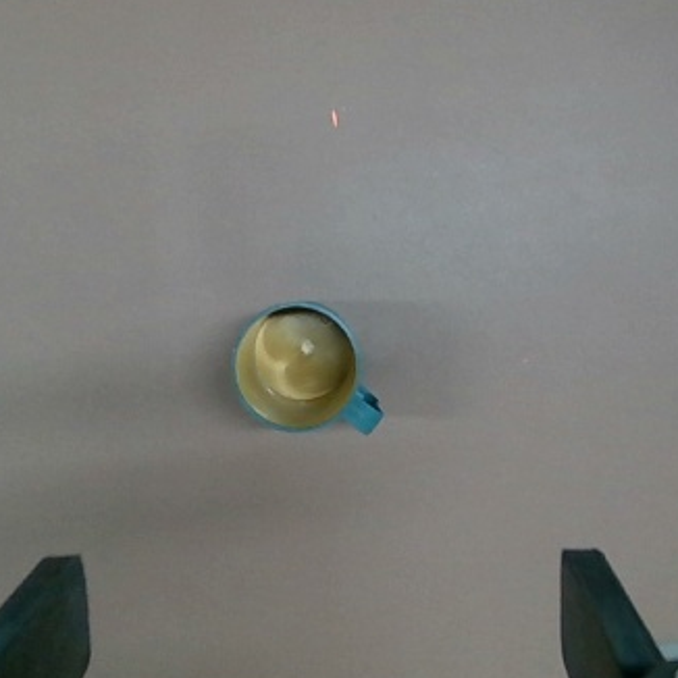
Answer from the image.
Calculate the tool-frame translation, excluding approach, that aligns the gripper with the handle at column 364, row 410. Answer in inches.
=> Go 0.2 inches to the right and 2.8 inches down.
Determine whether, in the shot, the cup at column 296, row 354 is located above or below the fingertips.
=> The cup at column 296, row 354 appears above the fingertips in the shot.
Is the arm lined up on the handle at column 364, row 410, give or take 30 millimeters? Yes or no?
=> no
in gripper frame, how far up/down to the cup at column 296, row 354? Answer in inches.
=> For the arm to point straight at the cup at column 296, row 354, its up/down shift in the end effector's frame is 2.0 inches down.
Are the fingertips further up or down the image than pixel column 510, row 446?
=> The fingertips are further down in the image.
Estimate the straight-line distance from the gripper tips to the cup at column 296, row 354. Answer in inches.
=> 17.2 inches, roughly.
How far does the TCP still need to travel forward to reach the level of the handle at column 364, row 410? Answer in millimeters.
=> Around 357 millimeters to go.
